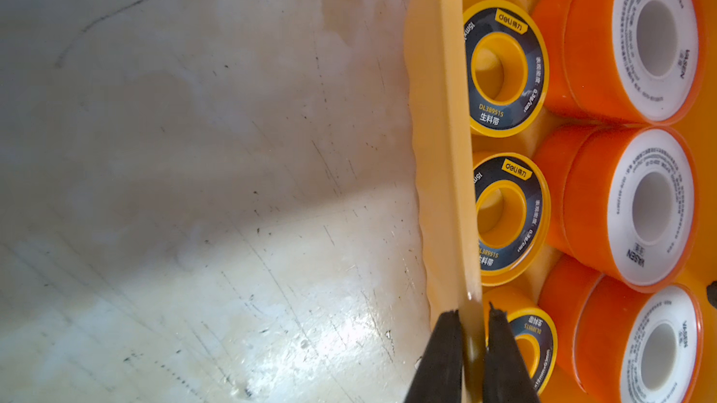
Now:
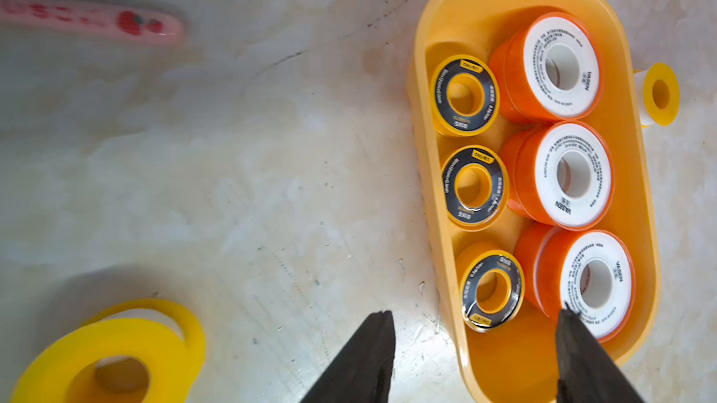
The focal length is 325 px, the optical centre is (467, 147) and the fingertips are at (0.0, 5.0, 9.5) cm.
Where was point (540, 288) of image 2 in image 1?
[583, 362]
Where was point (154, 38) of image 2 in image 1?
out of view
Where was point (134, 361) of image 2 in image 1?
out of view
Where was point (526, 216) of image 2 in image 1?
[566, 254]
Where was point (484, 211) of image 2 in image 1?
[511, 252]
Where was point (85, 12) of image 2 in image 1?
out of view
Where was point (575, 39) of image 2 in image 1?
out of view
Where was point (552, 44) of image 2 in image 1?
out of view
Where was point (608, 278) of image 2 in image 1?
[671, 345]
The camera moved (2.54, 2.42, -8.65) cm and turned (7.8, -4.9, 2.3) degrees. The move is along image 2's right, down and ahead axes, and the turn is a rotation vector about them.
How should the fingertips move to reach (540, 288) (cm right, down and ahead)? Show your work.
Match in image 1: (583, 362)
Lens distortion: small
With the camera's turn undone = (583, 362) rotated by (-7.8, 4.9, -2.3) degrees = (642, 437)
Parallax in y = 437 - 288 = 149 px
Pixels from centre = 437 - 147 = 290 px
Depth = (focal length * move down - pixels from centre * move ahead) / parallax = (325 * 2.42 - 290 * (-8.65)) / 149 = (786.5 - (-2508.5)) / 149 = 3295 / 149 = 22.1 cm
Right of the camera ~ 5.0 cm
Down from the camera ~ 9.0 cm
Offset = (right, down, depth) - fingertips = (5.0, 9.0, 22.1) - (0.0, 5.0, 9.5) = (5.0, 4.0, 12.6) cm
Is that point where the fingertips would close? no
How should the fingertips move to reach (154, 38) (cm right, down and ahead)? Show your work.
Match in image 1: out of view, so can't triangulate
Estimated depth ~ 16.4 cm
Right of the camera ~ -15.8 cm
Down from the camera ~ -5.1 cm
Offset = (right, down, depth) - fingertips = (-15.8, -5.1, 16.4) - (0.0, 5.0, 9.5) = (-15.8, -10.1, 6.9) cm
Is that point where the fingertips would close? no
